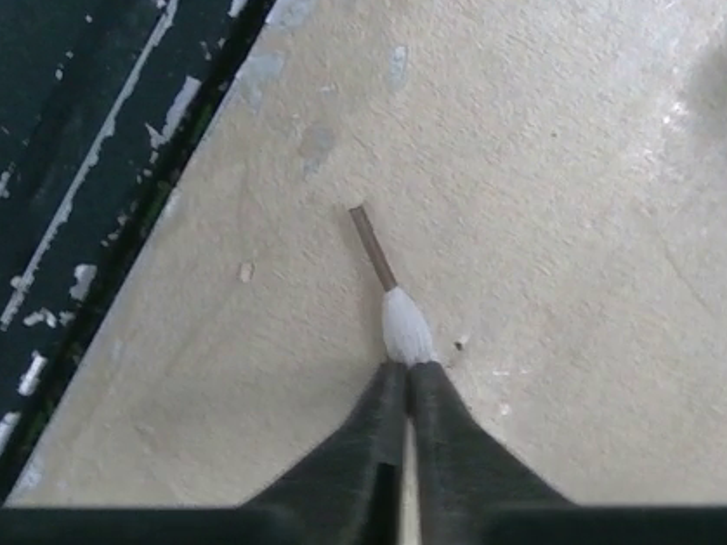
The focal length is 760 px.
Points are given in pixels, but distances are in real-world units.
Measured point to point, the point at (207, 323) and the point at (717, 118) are 4.3in apart.
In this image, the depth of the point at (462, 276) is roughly 5.9in.
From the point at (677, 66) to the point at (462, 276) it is 2.3in.
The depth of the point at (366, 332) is 5.9in.
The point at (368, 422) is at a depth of 4.3in.
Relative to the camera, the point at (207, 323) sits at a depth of 5.8in.
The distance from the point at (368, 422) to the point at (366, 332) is 1.7in.
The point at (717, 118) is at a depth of 5.8in.
